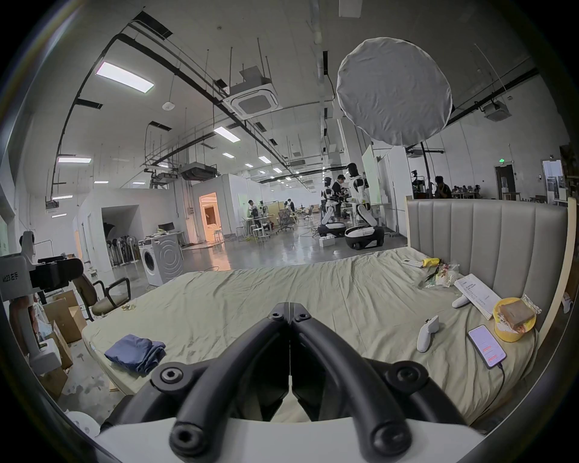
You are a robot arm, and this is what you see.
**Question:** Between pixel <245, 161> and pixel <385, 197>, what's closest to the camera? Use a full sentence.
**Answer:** Of pixel <245, 161> and pixel <385, 197>, the lower depth value goes to pixel <385, 197>.

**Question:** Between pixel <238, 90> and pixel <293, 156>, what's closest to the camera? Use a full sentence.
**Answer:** Of pixel <238, 90> and pixel <293, 156>, the lower depth value goes to pixel <238, 90>.

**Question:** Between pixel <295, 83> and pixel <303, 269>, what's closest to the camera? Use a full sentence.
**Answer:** Of pixel <295, 83> and pixel <303, 269>, the lower depth value goes to pixel <303, 269>.

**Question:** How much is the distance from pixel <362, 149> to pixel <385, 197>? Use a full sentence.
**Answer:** A string stretched from pixel <362, 149> to pixel <385, 197> would measure 287 centimeters.

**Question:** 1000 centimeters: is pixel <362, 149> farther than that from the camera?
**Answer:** No

